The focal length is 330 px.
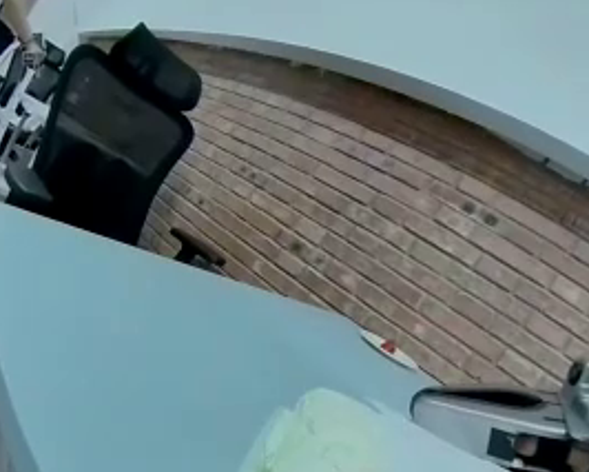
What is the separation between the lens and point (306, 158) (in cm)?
119.4

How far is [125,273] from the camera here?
34.8cm

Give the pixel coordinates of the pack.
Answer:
(304, 457)

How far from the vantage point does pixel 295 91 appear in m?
1.357

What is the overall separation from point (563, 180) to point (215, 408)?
95.8 centimetres

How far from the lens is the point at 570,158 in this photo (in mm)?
661

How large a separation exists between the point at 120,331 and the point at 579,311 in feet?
2.869

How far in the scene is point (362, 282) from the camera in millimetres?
926

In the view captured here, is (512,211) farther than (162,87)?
No

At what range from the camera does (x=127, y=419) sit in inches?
6.15

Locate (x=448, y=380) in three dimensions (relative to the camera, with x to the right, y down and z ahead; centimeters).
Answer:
(36.5, 34.8, 70.7)

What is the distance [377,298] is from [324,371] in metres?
0.532

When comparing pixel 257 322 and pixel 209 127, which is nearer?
pixel 257 322

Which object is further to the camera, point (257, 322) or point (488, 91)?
point (488, 91)

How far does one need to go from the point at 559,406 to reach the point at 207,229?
1287 millimetres

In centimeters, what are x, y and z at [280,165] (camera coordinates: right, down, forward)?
(-5.3, -24.5, 124.7)

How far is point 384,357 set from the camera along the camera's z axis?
24.95 inches

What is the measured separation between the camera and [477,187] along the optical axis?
2.786 ft
